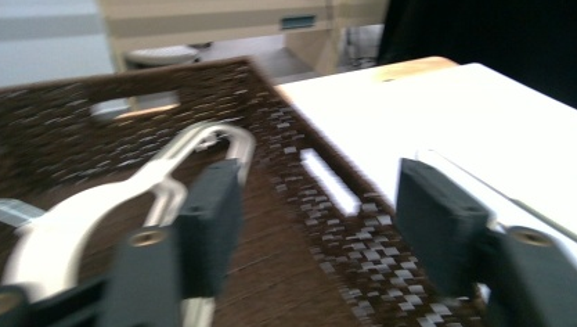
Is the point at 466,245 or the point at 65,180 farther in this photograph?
the point at 65,180

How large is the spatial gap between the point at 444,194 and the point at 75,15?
140.6 cm

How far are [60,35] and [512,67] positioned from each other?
1.71 metres

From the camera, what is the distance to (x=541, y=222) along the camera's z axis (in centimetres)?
35.8

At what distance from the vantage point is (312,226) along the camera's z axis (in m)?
0.29

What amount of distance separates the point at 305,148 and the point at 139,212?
0.19m

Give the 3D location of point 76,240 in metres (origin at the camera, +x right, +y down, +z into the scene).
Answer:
(-0.144, 0.052, 0.202)

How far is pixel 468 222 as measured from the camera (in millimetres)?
69

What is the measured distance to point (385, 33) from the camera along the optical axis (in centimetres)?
153.5

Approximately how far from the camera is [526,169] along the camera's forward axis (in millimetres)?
431

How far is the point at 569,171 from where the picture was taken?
0.44 meters

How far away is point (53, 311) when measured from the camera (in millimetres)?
59

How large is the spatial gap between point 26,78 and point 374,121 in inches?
51.26

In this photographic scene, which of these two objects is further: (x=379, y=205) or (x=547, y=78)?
(x=547, y=78)

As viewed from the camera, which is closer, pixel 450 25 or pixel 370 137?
pixel 370 137

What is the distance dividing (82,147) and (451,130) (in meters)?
0.52

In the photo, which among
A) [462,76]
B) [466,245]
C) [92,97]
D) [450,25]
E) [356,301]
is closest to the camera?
[466,245]

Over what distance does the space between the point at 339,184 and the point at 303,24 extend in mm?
1569

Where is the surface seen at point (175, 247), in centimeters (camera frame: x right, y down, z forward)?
(-2.5, 1.9, 6.6)

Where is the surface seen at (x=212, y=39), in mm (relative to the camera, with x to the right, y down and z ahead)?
(-367, -597, 1436)

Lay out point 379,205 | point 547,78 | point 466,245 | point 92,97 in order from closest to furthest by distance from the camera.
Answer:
1. point 466,245
2. point 379,205
3. point 92,97
4. point 547,78

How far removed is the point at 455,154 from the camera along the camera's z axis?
44.3 centimetres

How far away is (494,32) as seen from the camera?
46.48 inches
